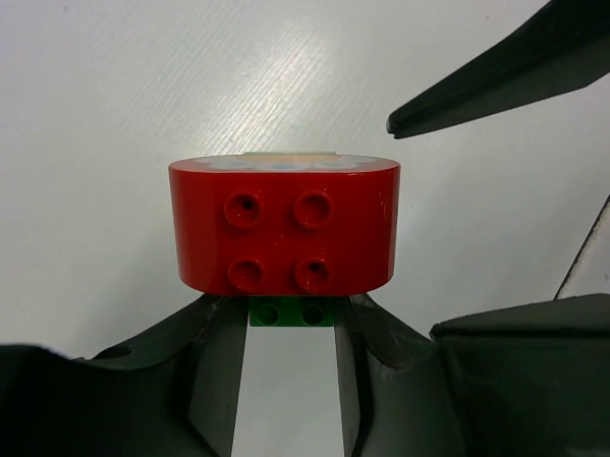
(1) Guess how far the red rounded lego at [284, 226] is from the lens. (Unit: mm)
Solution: 97
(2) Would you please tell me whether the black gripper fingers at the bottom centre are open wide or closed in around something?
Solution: Closed in around a brick.
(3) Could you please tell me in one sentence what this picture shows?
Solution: A black gripper is at a stack of toy building bricks, with a red rounded brick and a green one visible, above a pale surface.
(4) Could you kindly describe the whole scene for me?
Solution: The view looks past black gripper fingers towards a plain, pale surface with a soft sheen of light on it. In the middle is a glossy red rounded toy brick with a green brick next to it between the fingers. More dark, pointed parts reach in from the right side.
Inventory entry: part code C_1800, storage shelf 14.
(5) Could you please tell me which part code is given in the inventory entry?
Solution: The part code is C_1800.
